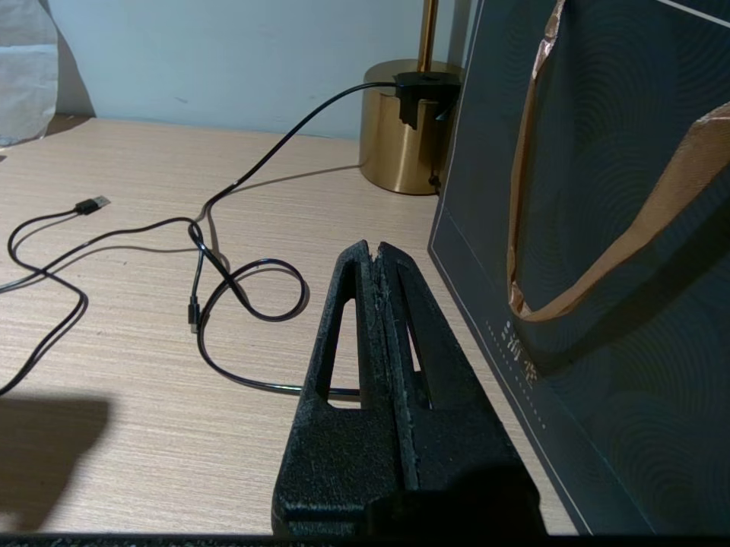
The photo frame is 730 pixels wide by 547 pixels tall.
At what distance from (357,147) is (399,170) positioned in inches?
4.38

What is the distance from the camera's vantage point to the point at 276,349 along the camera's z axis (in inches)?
14.76

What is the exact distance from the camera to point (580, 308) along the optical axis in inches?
10.66

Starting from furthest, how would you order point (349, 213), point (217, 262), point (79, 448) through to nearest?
point (349, 213) → point (217, 262) → point (79, 448)

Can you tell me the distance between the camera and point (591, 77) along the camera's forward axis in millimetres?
235

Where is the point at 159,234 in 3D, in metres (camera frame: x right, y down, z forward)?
(-0.200, -0.038, 0.464)

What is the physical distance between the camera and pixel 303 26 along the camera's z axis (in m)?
0.555

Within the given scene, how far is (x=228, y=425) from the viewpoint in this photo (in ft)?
1.062

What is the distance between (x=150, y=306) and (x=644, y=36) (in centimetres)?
36.9

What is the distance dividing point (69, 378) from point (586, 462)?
1.123ft

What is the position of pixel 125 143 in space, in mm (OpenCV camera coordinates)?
(-296, -160, 585)

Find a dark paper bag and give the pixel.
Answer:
[642, 267]

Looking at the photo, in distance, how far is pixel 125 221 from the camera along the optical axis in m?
0.474

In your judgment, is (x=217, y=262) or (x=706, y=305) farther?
(x=217, y=262)

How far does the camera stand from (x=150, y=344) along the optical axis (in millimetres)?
368

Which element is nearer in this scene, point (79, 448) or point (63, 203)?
point (79, 448)

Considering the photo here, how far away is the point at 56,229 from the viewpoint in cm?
45.8

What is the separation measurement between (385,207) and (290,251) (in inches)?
4.86
